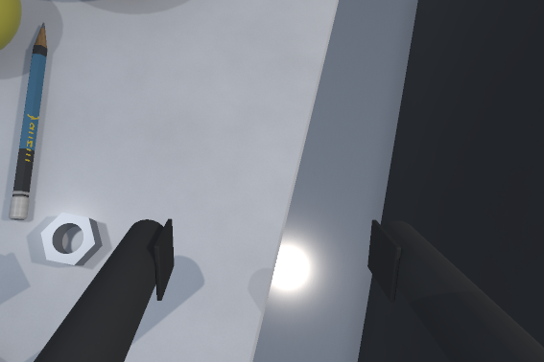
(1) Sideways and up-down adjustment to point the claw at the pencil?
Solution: Move 135 mm to the left and 24 mm up.
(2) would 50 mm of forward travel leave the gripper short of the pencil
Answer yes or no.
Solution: yes
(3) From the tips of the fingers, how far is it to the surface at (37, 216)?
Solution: 155 mm.
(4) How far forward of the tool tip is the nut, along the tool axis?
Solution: Approx. 74 mm.
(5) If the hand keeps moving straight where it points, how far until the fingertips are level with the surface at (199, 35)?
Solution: That'd be 151 mm.
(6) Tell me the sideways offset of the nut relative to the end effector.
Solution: 110 mm to the left, approximately.
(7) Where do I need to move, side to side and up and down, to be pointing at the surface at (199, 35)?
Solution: 39 mm to the left and 80 mm up to line up with the surface at (199, 35).
